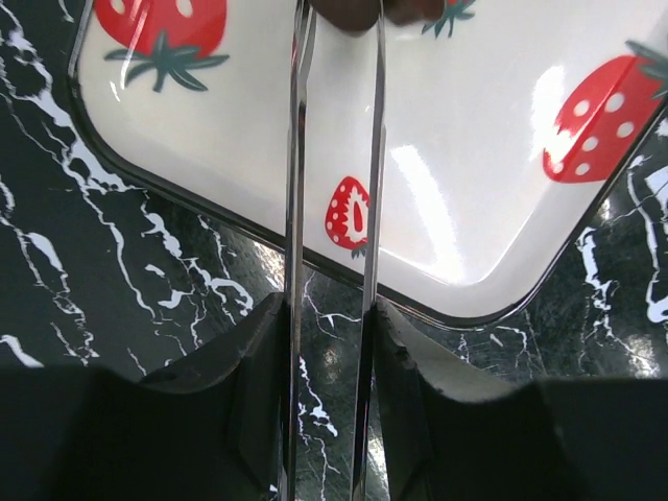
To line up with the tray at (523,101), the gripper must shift right.
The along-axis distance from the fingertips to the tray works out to 4.3 inches.
